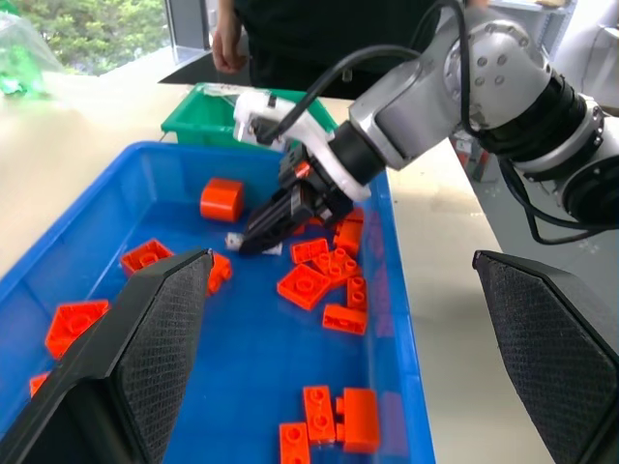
### If I'm looking through this camera, how far away is the surface at [514, 302]? Answer in centimetres.
8.4 cm

### which of the surface at [166, 164] and the surface at [400, 117] does the camera see from farther away
The surface at [166, 164]

### For this image, is the camera closer to the surface at [131, 351] or not, when compared with the surface at [44, 303]?
Yes

### What's the distance from my viewpoint to the surface at [397, 302]? Answer in centimetres.
21.6 cm

